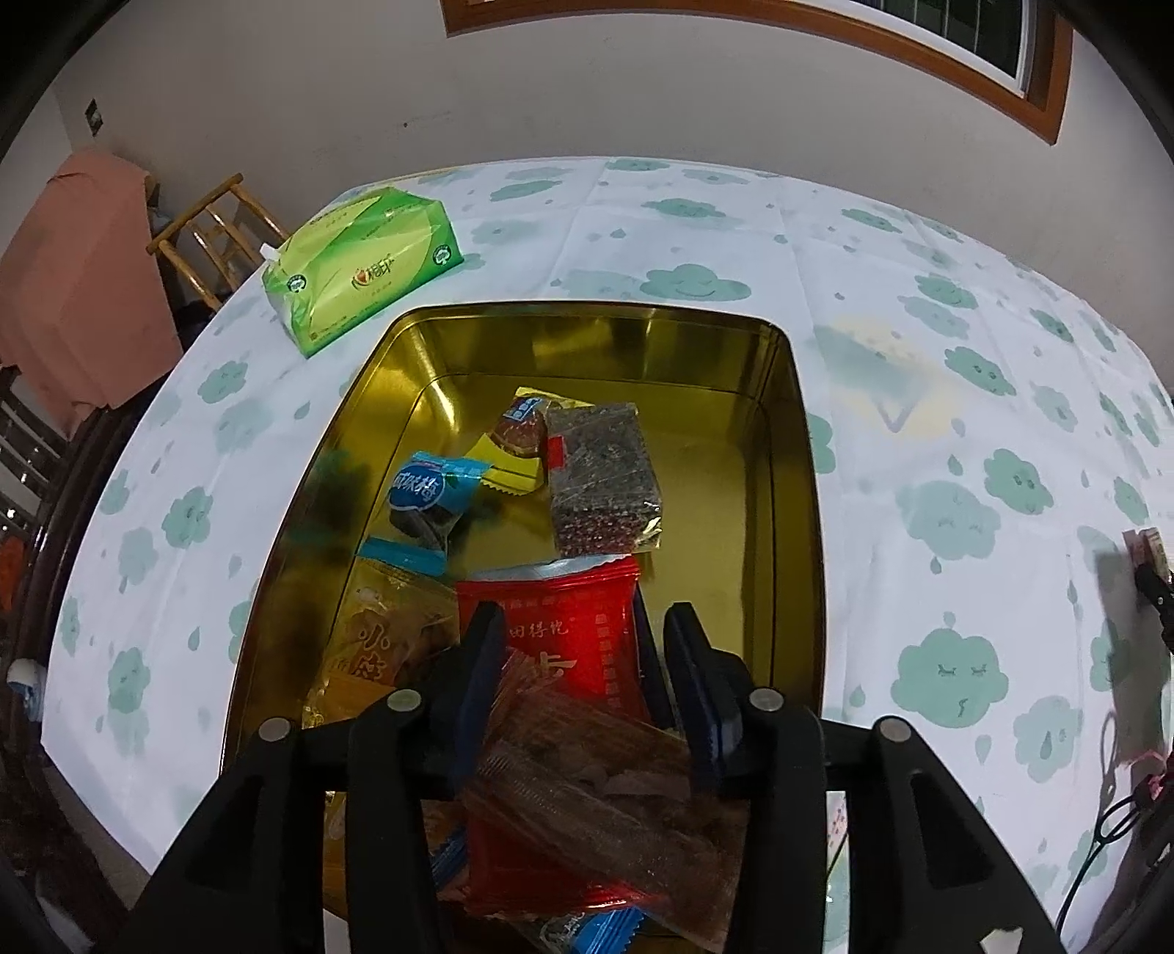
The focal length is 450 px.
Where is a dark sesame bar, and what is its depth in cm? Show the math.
Position in the image: (602, 483)
Endpoints: (547, 484), (655, 475)
Span in pixels = sqrt((655 - 547)^2 + (484 - 475)^2) = 108 px
Physical span: about 3.5 cm
Distance = focal length * physical span / span in pixels = 450 * 3.5 / 108 = 14.6 cm
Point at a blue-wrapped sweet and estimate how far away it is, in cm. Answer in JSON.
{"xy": [429, 494], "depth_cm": 16.4}
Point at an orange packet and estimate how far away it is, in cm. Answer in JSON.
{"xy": [381, 638], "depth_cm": 14.1}
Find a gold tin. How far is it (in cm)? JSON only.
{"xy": [796, 469], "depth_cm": 14.2}
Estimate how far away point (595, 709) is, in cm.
10.0
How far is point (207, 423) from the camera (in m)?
0.24
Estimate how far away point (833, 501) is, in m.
0.18
